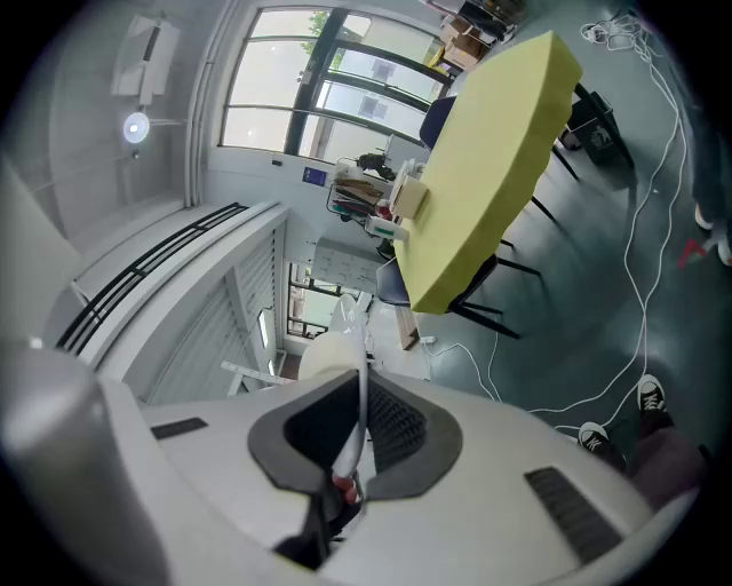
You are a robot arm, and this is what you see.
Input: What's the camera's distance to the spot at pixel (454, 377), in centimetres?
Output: 120.8 centimetres
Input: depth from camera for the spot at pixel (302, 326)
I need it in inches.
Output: 231.6 inches
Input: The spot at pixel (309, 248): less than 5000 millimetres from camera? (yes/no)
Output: yes
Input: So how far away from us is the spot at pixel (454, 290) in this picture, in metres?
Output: 0.600 metres
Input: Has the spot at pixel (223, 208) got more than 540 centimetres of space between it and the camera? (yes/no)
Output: no
